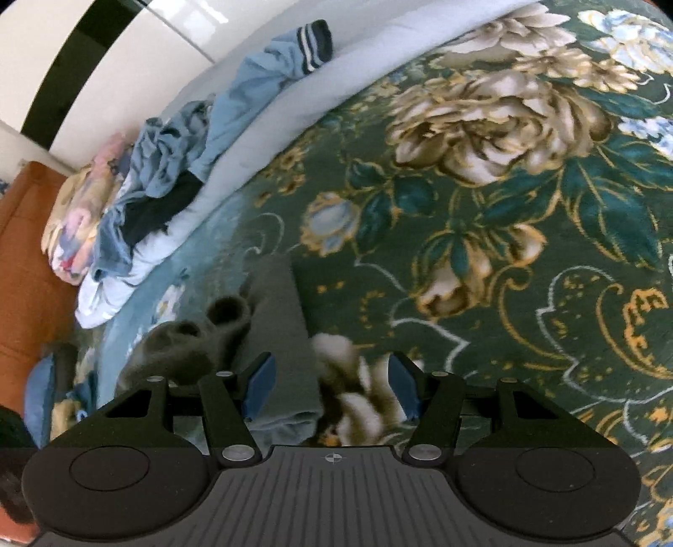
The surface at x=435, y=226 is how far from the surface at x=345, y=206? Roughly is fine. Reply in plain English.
The surface at x=345, y=206 and the surface at x=435, y=226 sit about 10 cm from each other.
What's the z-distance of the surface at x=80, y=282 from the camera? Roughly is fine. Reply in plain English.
The depth of the surface at x=80, y=282 is 106 cm.
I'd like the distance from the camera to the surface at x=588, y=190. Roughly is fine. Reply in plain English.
Seen from the camera, the surface at x=588, y=190 lies at a depth of 17 cm.
